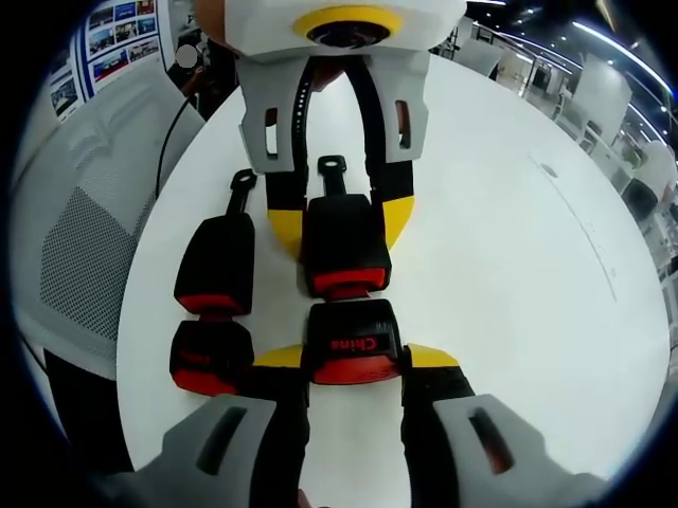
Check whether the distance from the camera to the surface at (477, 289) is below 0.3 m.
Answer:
yes
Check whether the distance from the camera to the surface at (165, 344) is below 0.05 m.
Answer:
no
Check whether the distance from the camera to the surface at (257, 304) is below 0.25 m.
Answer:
yes
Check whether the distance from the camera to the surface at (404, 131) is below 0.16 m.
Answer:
yes
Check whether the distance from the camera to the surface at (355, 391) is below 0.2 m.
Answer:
yes
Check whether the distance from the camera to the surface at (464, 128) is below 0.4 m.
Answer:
yes
